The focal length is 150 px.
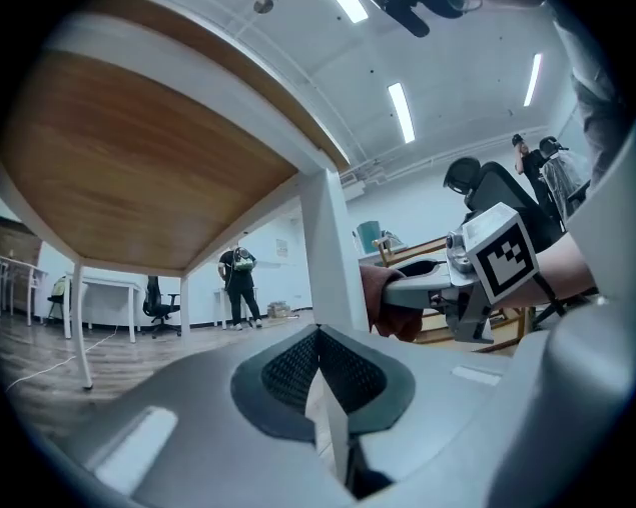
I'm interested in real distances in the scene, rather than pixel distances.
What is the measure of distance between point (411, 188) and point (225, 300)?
5.086 meters

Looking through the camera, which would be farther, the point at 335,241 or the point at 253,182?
the point at 253,182

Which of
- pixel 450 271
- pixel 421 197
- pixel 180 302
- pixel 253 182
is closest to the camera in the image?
pixel 450 271

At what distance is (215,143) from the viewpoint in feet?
0.536

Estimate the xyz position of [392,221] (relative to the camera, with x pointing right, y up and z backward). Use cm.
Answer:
(183.6, 80.7, -347.7)

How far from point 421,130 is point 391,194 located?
68.34 inches

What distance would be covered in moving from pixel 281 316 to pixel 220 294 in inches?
65.52

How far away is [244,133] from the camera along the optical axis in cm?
16.2

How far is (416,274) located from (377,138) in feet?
12.958

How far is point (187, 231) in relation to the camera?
0.384 metres

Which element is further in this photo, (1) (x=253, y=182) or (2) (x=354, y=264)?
(1) (x=253, y=182)

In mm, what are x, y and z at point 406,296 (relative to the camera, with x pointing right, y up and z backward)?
(100, -49, -155)

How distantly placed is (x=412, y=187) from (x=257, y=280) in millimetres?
4574

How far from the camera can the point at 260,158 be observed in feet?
0.691

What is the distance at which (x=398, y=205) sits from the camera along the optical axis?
11.237 ft

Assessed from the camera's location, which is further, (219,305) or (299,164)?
(219,305)

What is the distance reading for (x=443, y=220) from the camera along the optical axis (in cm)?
280.2

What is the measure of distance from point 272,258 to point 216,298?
1.855 m

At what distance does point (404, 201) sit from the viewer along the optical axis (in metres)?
3.343

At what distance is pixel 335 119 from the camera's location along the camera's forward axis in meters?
2.346

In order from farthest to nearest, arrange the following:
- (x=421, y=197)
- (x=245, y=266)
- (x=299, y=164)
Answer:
1. (x=421, y=197)
2. (x=245, y=266)
3. (x=299, y=164)

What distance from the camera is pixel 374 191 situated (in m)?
3.818

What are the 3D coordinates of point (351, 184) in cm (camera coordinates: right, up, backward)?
(80.8, 170.6, -345.2)
